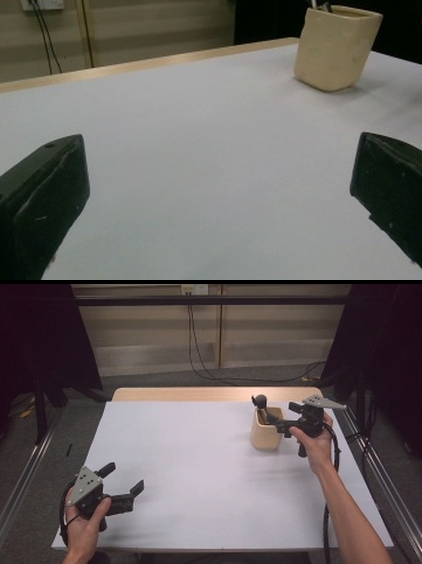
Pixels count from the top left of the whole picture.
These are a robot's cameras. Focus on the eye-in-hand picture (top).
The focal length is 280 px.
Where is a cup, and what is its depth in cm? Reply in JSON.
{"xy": [336, 48], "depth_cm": 37.9}
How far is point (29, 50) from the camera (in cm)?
129.8
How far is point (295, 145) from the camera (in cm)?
30.0
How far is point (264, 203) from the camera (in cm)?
22.9
